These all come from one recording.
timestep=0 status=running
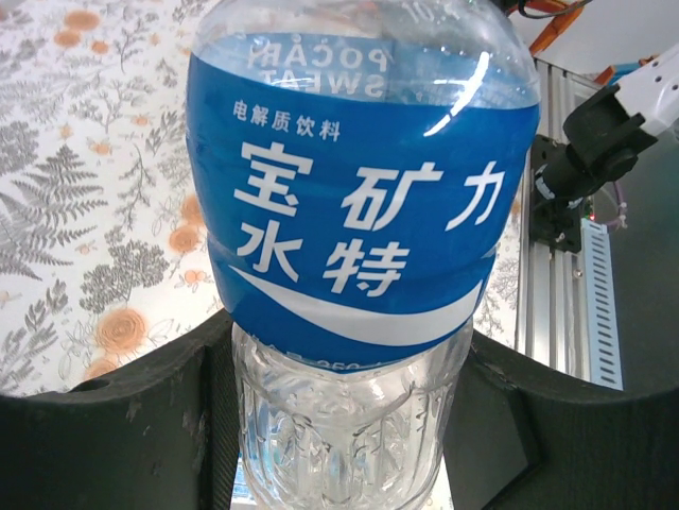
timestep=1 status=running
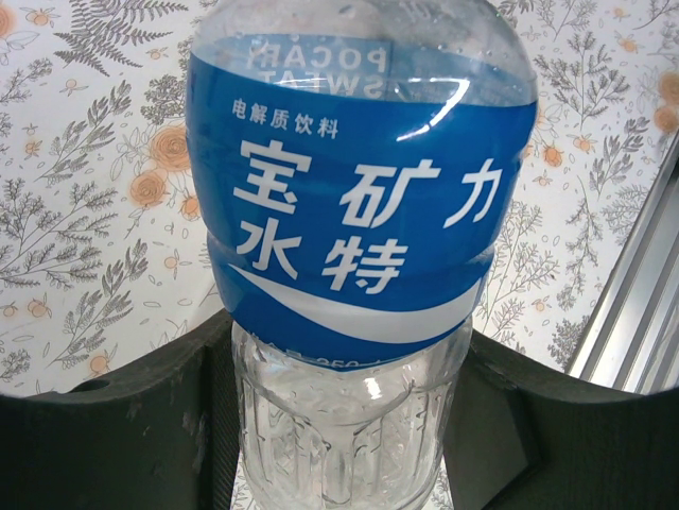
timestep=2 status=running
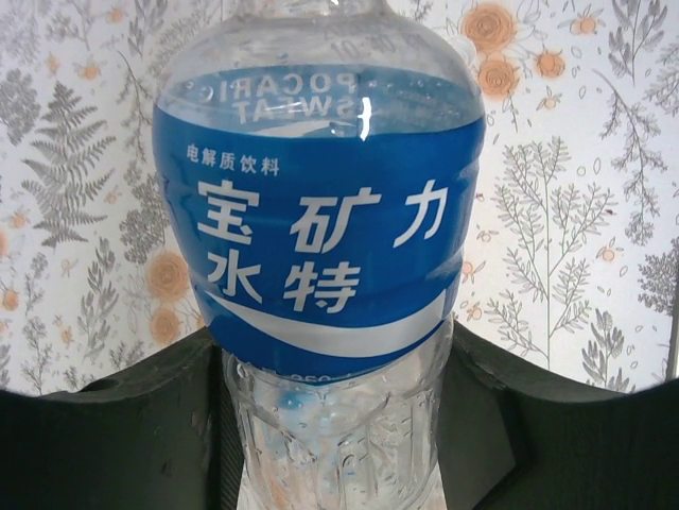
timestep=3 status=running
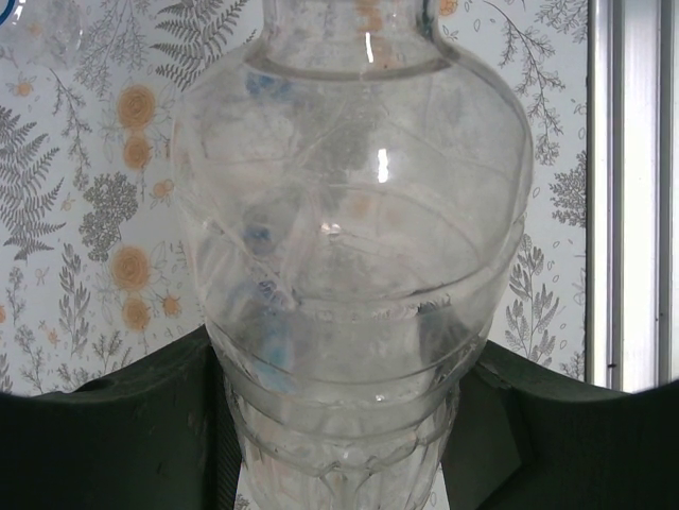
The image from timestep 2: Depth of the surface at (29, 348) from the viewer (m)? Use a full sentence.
The camera sees the surface at (29, 348) at a depth of 0.374 meters.
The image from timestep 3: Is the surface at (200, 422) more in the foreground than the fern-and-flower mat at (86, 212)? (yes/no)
yes
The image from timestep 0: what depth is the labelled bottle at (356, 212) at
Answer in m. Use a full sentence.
The distance from the camera to the labelled bottle at (356, 212) is 0.057 meters.
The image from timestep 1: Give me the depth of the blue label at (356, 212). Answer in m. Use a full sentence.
The distance from the camera to the blue label at (356, 212) is 0.059 meters.
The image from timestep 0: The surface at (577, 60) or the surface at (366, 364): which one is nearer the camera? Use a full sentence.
Of the two, the surface at (577, 60) and the surface at (366, 364), the one nearest the camera is the surface at (366, 364).
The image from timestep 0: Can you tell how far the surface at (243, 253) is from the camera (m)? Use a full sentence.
Measured from the camera, the surface at (243, 253) is 0.067 meters away.
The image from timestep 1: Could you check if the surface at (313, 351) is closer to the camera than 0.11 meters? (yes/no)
yes
